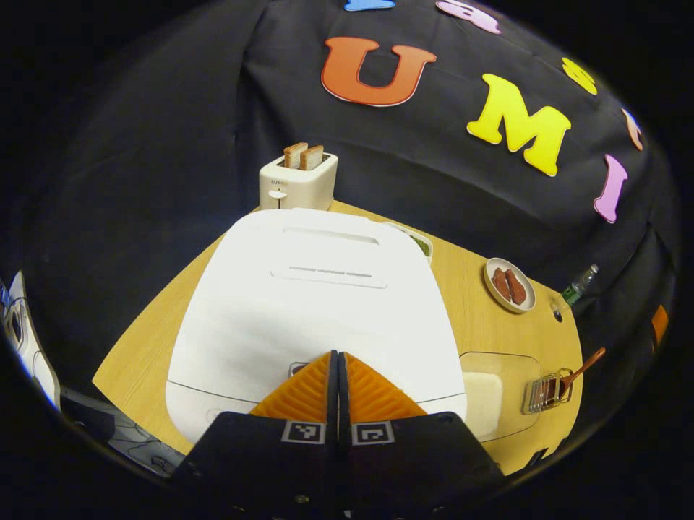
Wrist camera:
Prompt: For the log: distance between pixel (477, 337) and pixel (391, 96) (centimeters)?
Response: 68.0 centimeters.

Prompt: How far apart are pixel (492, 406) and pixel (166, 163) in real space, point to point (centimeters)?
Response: 93.9 centimeters.

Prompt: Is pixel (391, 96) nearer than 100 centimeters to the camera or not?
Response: Yes.

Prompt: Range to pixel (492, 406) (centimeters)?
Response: 24.5 centimeters.

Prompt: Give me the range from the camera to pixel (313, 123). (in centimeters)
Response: 54.2 centimeters.

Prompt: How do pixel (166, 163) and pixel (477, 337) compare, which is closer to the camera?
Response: Pixel (477, 337).

